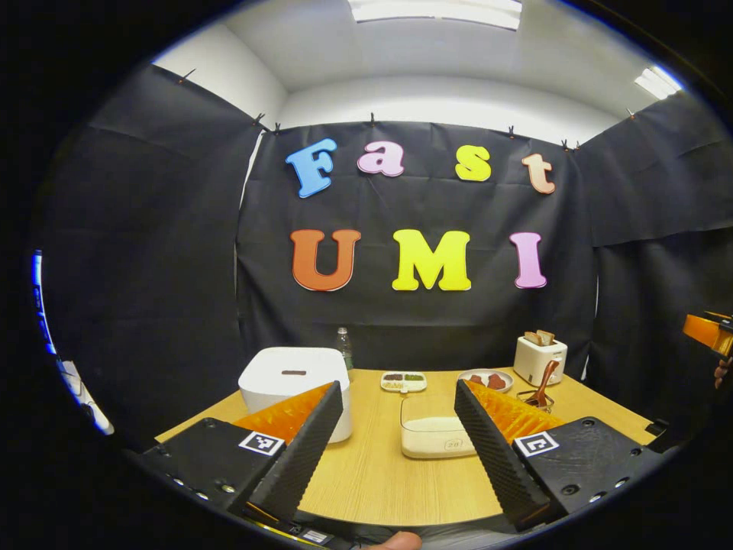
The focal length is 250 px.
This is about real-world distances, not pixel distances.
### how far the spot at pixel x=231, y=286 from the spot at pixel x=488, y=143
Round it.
around 1.47 meters

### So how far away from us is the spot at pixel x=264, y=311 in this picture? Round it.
around 1.03 meters

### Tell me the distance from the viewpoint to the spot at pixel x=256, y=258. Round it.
around 1.04 meters

